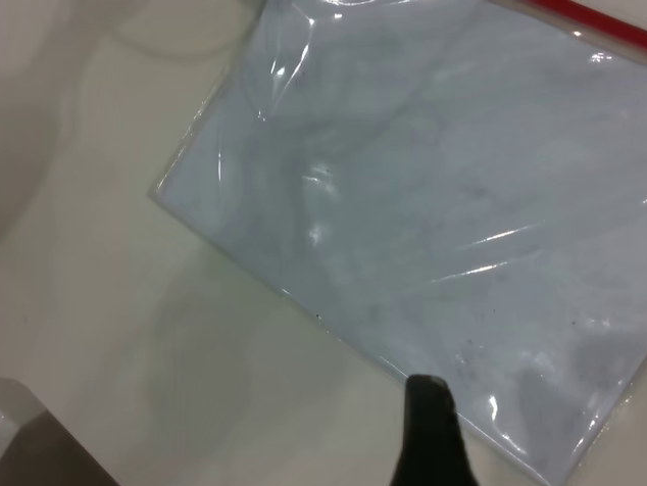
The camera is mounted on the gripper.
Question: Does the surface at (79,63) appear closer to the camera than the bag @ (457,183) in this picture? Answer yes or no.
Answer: no

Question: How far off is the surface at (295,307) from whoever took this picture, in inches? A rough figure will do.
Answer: 15 inches

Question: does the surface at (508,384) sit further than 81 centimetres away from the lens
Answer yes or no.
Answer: no

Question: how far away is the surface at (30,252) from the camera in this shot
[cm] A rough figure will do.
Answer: 47 centimetres

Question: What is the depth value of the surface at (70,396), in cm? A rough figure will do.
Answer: 43 centimetres

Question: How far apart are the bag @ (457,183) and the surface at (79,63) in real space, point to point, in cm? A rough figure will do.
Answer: 31 centimetres

